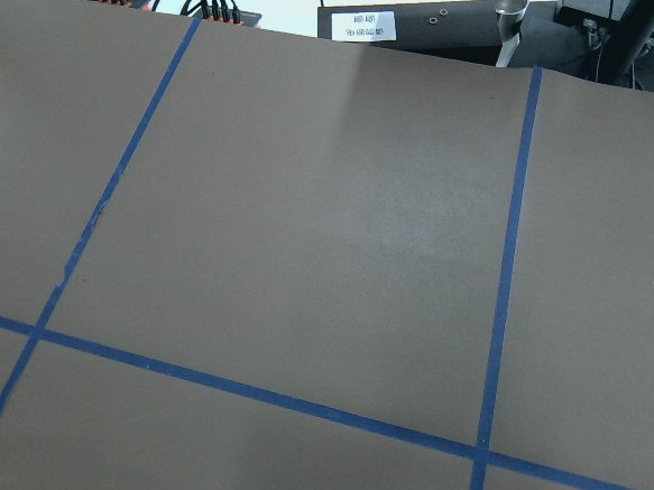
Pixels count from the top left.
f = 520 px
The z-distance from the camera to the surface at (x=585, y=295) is 46 cm.
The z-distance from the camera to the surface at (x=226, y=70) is 59 cm.
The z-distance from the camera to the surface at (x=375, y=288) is 48 cm.
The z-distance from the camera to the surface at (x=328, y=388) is 44 cm.
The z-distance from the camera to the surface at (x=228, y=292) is 48 cm.
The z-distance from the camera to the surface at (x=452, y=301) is 47 cm.
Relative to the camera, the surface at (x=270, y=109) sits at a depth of 56 cm.
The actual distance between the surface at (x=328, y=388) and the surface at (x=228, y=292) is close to 13 cm.
